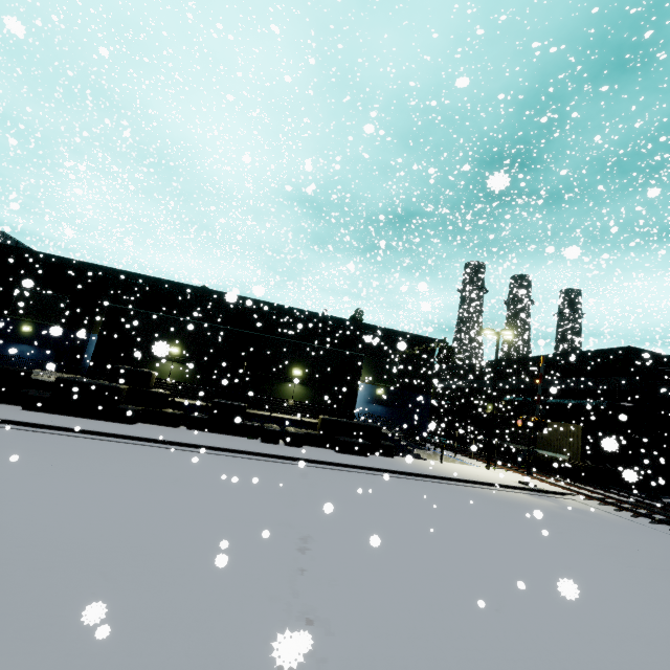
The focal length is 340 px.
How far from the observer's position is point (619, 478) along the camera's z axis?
2541cm

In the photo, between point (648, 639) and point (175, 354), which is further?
point (175, 354)

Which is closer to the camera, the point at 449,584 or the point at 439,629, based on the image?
the point at 439,629

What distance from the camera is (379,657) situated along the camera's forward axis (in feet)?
14.9

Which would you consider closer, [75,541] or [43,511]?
[75,541]

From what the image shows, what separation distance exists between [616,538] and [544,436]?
16193 millimetres

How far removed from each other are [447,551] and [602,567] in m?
4.65

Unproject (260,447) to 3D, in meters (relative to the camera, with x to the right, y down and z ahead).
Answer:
(-3.81, 5.73, 17.05)

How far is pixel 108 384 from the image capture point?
17.3 m

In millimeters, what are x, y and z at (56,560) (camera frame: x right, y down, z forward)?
(-4554, 3683, 5469)

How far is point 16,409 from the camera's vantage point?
1608 centimetres

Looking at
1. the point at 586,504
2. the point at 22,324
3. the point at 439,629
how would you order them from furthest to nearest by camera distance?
1. the point at 22,324
2. the point at 586,504
3. the point at 439,629

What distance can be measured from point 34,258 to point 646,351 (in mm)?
49754

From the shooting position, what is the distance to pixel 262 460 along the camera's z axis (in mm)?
15344

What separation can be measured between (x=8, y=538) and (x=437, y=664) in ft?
23.9

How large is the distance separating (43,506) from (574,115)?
1728cm

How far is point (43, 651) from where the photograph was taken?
378cm

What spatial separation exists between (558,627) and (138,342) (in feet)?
75.1

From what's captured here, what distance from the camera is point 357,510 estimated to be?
10602 mm

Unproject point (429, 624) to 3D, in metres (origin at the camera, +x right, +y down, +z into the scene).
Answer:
(1.55, 4.72, 5.46)

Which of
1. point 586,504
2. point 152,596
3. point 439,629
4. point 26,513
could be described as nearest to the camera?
point 152,596

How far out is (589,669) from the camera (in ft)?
16.5

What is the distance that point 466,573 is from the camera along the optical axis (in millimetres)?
7516
